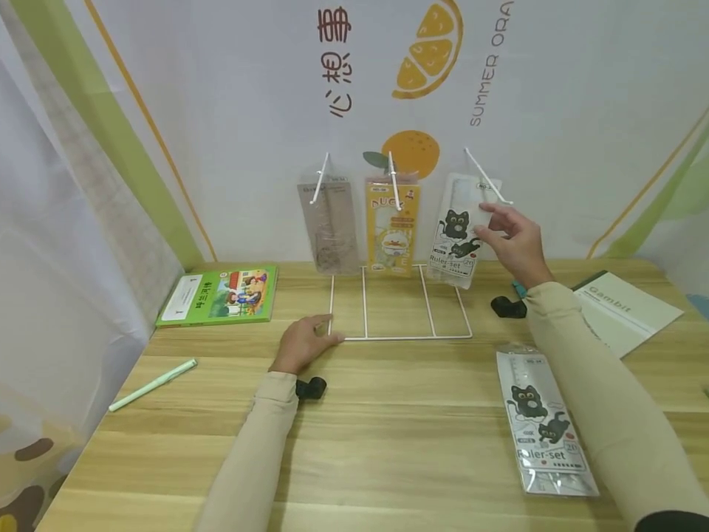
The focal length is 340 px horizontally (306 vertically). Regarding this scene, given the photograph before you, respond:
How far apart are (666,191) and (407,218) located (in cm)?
44.2

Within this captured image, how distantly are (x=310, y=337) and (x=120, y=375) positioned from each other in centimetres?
37.6

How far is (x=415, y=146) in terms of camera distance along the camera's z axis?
562 millimetres

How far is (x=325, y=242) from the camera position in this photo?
2.015 ft

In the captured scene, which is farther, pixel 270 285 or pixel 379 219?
pixel 270 285

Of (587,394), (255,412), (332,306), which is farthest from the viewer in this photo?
(332,306)

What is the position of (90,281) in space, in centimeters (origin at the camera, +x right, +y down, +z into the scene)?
(-40.4, 2.7, 51.6)

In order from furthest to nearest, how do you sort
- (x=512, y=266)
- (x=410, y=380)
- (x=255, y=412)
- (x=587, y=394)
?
(x=410, y=380)
(x=512, y=266)
(x=255, y=412)
(x=587, y=394)

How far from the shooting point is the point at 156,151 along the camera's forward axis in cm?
52.2

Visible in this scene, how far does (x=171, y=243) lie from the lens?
27.01 inches

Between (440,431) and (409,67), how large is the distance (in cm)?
56.6

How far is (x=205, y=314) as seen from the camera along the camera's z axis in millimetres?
659

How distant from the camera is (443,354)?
590mm

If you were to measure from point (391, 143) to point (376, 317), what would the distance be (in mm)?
350

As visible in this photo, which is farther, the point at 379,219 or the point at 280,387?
the point at 379,219

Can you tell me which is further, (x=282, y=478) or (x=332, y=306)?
(x=332, y=306)

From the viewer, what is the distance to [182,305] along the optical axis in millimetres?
681

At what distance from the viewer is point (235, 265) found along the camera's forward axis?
2.547 ft

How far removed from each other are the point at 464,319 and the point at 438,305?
57mm

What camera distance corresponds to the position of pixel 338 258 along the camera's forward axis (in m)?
0.64

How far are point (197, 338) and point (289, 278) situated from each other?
22.7 cm

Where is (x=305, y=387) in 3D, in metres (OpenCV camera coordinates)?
(-0.073, 0.197, 0.504)

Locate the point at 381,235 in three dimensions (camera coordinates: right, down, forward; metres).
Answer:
(0.046, -0.060, 0.597)
